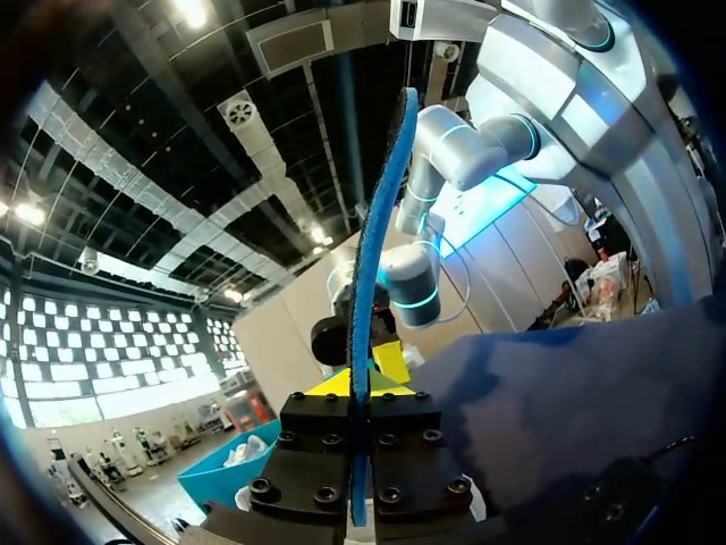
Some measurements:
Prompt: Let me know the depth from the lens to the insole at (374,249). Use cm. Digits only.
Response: 8

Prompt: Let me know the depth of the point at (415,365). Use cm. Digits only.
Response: 168

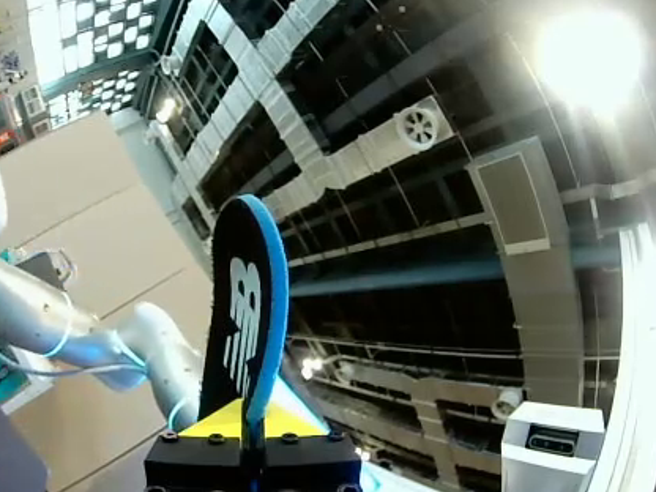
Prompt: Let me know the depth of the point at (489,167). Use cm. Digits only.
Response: 408

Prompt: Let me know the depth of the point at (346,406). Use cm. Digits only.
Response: 792

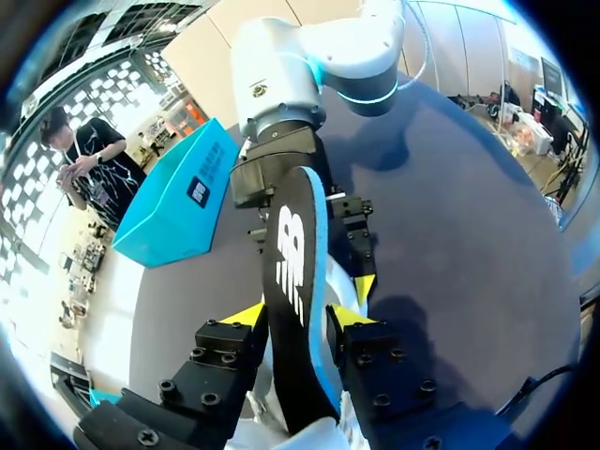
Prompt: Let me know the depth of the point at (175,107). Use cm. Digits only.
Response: 273

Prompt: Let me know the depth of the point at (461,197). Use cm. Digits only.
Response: 21

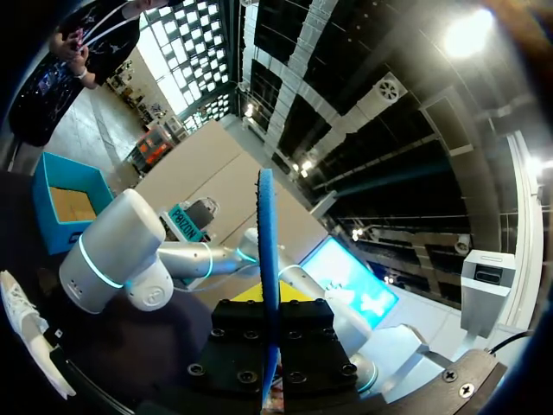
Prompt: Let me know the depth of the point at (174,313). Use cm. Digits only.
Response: 62

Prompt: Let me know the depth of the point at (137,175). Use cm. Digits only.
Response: 312

